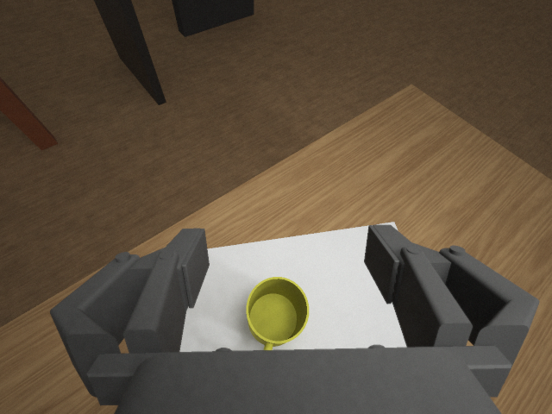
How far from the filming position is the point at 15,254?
119.3cm

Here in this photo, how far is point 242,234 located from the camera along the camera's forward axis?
528 mm

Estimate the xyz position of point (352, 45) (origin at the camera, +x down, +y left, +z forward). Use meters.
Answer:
(-1.319, -0.623, 2.192)

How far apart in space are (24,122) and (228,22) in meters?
1.65

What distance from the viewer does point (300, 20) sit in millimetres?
2325

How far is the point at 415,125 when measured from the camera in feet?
2.34

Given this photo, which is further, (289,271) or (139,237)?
(139,237)

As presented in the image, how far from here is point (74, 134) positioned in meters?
1.54

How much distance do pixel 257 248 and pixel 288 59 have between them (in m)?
1.95

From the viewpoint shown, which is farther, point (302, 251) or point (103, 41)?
point (103, 41)

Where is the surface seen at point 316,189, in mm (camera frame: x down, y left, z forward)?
(-39, -90, 592)

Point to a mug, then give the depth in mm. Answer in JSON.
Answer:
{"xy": [277, 311], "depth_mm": 457}

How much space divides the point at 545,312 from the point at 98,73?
7.882 ft

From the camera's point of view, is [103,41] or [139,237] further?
[103,41]

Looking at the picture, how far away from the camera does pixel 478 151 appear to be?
68.4cm

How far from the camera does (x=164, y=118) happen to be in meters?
1.65

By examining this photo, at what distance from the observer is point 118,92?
1734mm

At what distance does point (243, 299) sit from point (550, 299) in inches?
22.67
